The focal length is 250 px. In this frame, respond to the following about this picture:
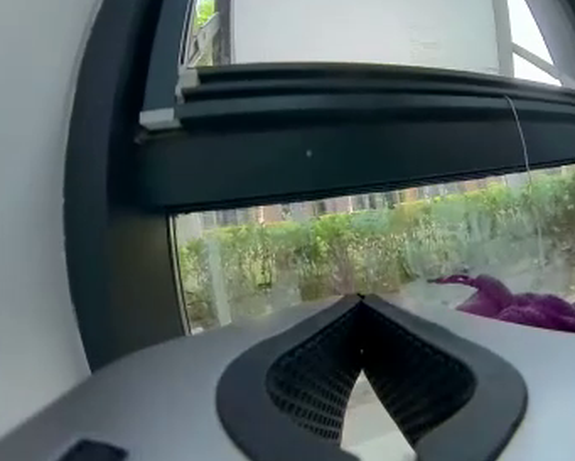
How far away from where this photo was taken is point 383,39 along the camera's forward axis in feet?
1.46

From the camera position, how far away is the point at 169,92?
0.21 m

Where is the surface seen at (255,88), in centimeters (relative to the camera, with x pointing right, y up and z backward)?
(-3.4, 12.5, -21.0)

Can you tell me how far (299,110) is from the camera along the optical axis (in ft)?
0.70

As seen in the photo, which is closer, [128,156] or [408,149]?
[128,156]

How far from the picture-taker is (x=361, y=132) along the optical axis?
0.23 m

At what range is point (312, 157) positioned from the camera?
234 mm

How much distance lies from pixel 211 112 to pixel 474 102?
0.29m

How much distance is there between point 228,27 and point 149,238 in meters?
0.45

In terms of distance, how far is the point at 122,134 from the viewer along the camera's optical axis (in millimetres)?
194

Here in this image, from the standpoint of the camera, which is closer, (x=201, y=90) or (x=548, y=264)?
(x=201, y=90)

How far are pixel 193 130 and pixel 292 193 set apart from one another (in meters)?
0.11

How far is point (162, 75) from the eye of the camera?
20.6 cm

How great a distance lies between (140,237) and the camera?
22.2cm

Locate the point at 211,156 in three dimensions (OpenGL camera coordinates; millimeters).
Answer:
(-70, 64, -228)

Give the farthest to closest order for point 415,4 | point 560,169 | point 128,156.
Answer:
point 415,4 → point 560,169 → point 128,156

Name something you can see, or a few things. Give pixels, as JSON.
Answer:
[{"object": "cloth", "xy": [526, 304]}]

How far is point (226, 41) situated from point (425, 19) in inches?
19.15
